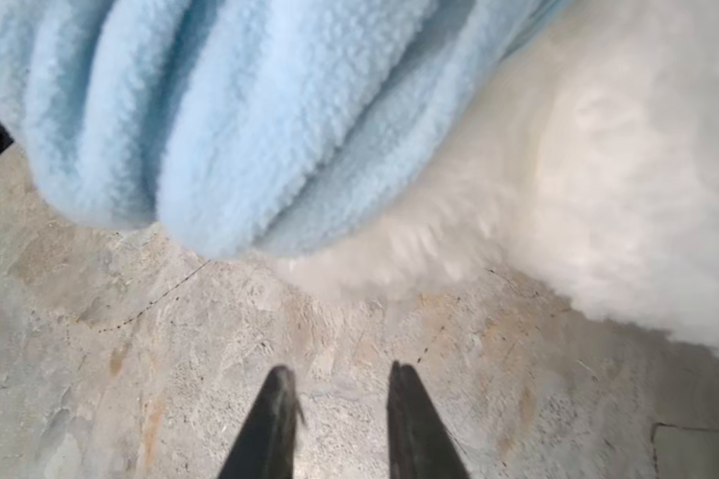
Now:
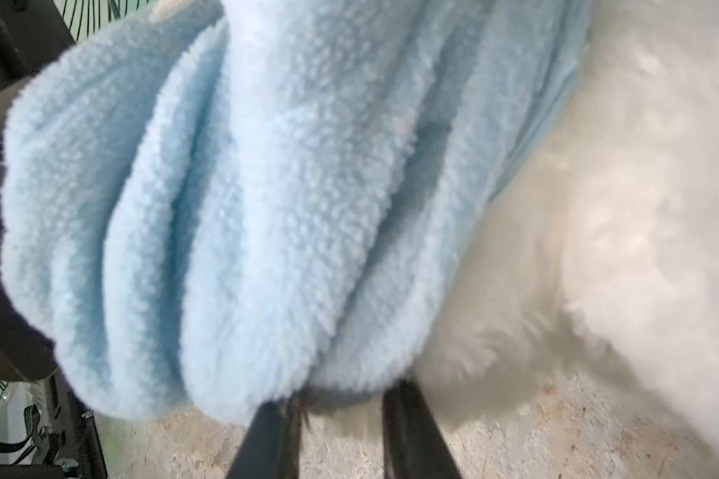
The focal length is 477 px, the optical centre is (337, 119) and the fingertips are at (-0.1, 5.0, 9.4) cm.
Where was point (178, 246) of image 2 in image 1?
[188, 41]
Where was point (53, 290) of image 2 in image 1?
[35, 54]
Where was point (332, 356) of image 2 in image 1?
[329, 173]
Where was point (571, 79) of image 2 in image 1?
out of view
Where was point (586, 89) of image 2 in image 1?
out of view
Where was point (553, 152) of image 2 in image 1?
[553, 44]
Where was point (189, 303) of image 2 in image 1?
[190, 101]
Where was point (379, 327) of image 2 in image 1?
[379, 153]
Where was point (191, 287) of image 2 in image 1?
[195, 83]
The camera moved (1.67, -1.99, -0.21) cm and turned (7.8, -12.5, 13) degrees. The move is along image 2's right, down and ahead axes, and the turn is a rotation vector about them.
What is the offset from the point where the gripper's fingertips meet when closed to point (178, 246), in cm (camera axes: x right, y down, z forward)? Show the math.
In image 1: (188, 41)
Lens distortion: small, but non-square pixels can throw off triangulation
Depth by eye: about 8.2 cm
Right of the camera = (x - centre x) * depth / focal length = (178 - 337) * 8.2 / 477 = -2.7 cm
Down from the camera = (y - centre y) * depth / focal length = (246 - 119) * 8.2 / 477 = 2.2 cm
From the fingertips = (right, down, depth) - fingertips = (-2.7, 2.2, 8.2) - (-0.1, 5.0, 9.4) = (-2.6, -2.8, -1.2) cm
Between the fingers? no
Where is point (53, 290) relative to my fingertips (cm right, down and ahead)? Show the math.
In image 1: (35, 54)
Lens distortion: small, but non-square pixels can throw off triangulation
Depth by eye: about 8.4 cm
Right of the camera: about -5.1 cm
Down from the camera: about 2.8 cm
From the fingertips = (right, down, depth) - fingertips = (-5.1, 2.8, 8.4) - (-0.1, 5.0, 9.4) = (-5.0, -2.2, -1.0) cm
Between the fingers? no
